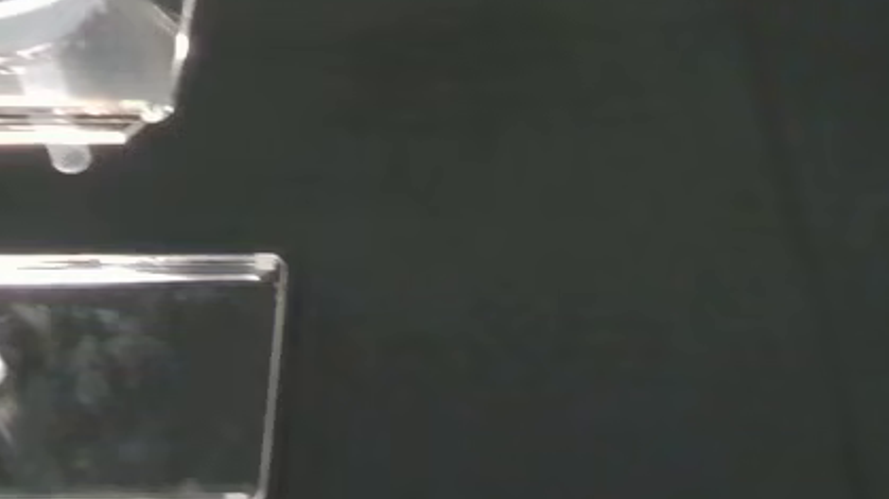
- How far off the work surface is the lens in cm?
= 40.3
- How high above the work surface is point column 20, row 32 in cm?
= 20.3
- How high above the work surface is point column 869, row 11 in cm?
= 0.0
